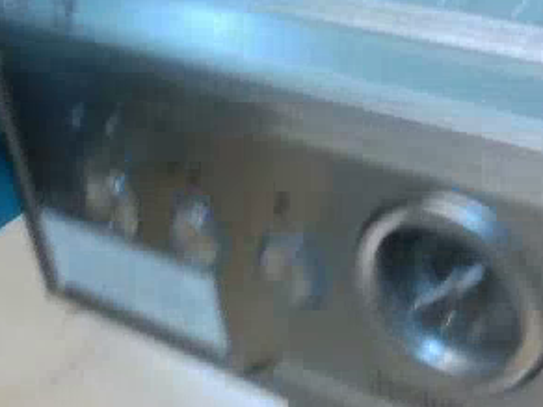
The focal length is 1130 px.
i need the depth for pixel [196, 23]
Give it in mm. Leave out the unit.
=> 267
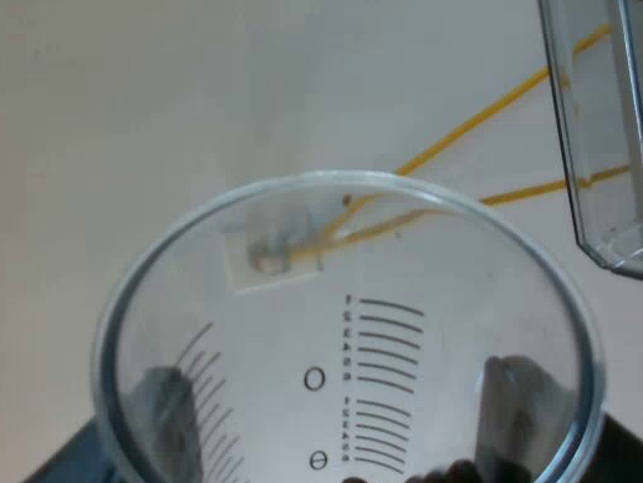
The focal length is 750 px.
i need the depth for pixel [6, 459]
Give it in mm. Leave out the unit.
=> 872
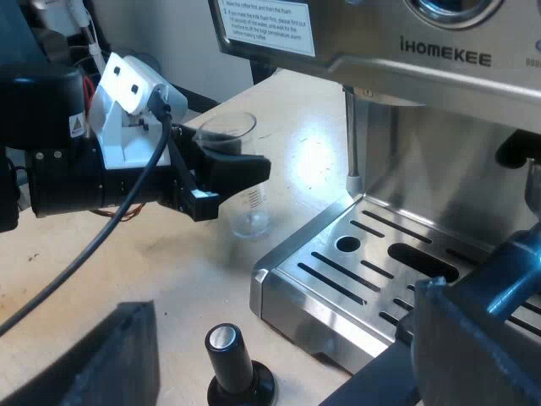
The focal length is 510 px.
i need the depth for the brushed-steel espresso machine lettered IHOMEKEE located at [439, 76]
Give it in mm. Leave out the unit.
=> 206
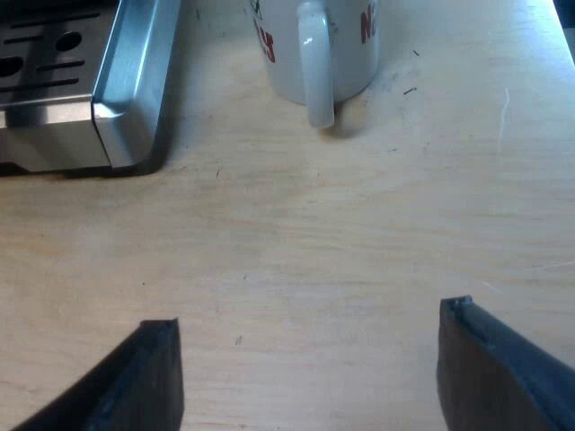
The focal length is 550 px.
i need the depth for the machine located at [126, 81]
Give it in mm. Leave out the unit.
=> 342
